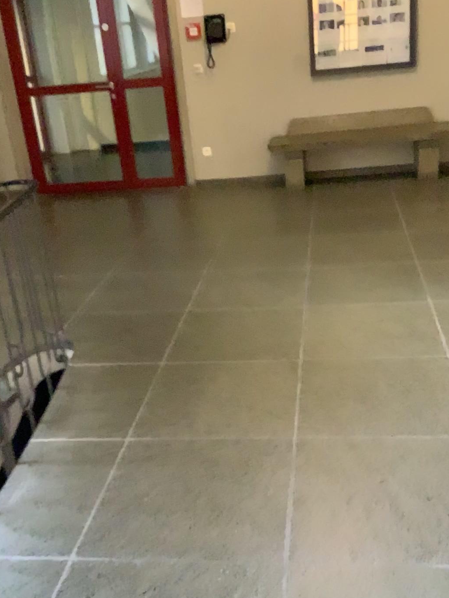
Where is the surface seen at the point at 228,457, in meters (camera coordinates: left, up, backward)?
(-0.02, -0.61, -2.69)

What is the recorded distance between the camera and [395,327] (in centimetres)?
362

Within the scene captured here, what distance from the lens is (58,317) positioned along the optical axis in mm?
3466

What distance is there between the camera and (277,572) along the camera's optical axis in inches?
83.2

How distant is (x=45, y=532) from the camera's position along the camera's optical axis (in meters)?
2.38

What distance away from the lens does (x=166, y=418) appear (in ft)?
9.87

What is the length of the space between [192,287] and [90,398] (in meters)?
1.42

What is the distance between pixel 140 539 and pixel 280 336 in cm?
159

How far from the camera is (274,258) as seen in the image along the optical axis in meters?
4.84

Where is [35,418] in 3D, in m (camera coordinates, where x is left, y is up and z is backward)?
(0.82, -0.52, -3.04)

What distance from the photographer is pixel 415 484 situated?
2.43 meters

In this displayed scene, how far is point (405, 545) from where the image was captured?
2.16 m

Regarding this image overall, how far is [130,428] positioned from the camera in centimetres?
296

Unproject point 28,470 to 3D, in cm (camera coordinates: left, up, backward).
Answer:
(76, -67, -273)

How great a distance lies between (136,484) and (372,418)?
98cm
